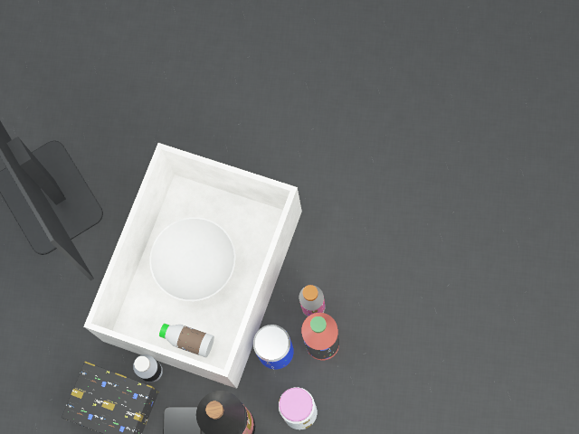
i need the depth for the jar @ column 298, row 408
(a) 6.45 m
(b) 2.19 m
(c) 3.76 m
b
Guess how far the box @ column 109, row 401 is from the lens.
(a) 2.29 m
(b) 4.14 m
(c) 1.26 m
a
Give me the range from the camera to the bottle @ column 187, row 338.
(a) 2.34 m
(b) 4.76 m
a
Point column 517, row 125 closer than 1.1 m to the lens?
(a) Yes
(b) No
b
Work out how far point column 225, row 259 is from the camera's viewpoint.
(a) 3.98 m
(b) 2.41 m
(c) 6.58 m
(d) 1.46 m
b
Determine whether point column 174, row 178 is positioned at a distance of less than 4.6 m from the camera.
(a) Yes
(b) No
a
Distance of point column 218, row 43 from the lens?
(a) 11.22 m
(b) 5.37 m
(c) 1.23 m
(d) 2.57 m
d
What's the distance from my viewpoint to point column 164, row 304?
(a) 0.49 m
(b) 0.83 m
(c) 1.41 m
(d) 2.41 m
d
